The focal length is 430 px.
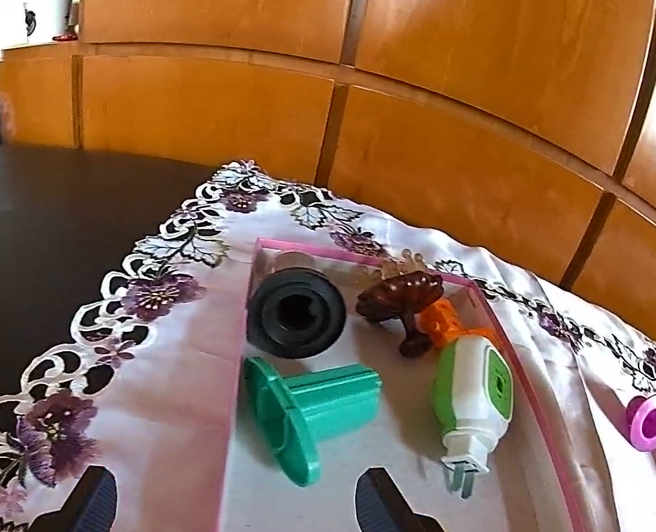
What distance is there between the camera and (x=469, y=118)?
503mm

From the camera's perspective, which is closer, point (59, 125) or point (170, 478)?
point (170, 478)

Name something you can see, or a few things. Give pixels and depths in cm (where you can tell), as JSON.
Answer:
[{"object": "black ring", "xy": [294, 312]}, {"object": "embroidered cloth", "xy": [169, 360], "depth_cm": 23.9}, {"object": "pink tray", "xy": [230, 499], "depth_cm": 17.1}, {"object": "orange block", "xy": [443, 318], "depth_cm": 31.0}, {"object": "green spool", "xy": [308, 415], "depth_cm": 18.7}, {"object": "brown knob", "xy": [401, 305], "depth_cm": 28.8}]

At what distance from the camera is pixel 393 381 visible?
268 millimetres

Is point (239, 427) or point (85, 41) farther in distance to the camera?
point (85, 41)

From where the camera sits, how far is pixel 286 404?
185 mm

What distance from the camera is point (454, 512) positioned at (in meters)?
0.194

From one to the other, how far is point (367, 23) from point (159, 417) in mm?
488

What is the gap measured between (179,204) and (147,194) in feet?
0.155

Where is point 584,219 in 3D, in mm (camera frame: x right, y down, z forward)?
(367, -85, 527)

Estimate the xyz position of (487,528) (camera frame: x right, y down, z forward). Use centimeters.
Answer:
(9.5, 13.4, 19.0)

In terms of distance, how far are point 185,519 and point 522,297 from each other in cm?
41.2

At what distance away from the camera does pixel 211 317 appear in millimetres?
282

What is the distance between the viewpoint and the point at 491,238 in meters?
0.569

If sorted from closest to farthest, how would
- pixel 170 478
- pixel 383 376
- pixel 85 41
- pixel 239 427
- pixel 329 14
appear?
pixel 170 478 → pixel 239 427 → pixel 383 376 → pixel 329 14 → pixel 85 41

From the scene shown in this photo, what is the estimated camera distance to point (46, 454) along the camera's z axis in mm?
159

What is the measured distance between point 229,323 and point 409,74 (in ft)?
1.284

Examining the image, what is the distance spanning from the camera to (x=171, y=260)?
0.332 meters
